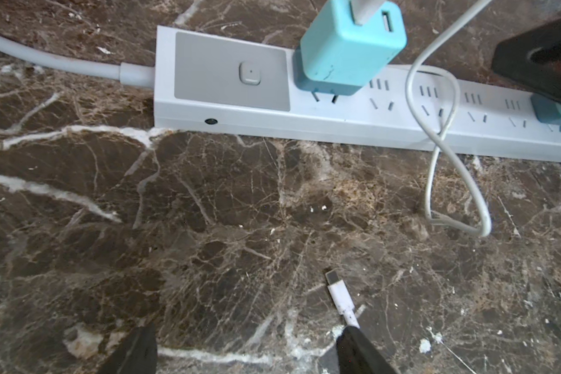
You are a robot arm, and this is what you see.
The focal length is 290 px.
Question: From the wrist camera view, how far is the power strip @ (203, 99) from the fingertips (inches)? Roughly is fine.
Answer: 4 inches

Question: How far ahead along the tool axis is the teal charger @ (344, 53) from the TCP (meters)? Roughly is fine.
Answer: 0.09 meters

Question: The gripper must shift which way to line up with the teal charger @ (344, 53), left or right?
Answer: right

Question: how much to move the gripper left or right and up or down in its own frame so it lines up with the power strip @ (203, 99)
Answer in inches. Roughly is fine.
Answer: 1 inch to the left, then 2 inches up

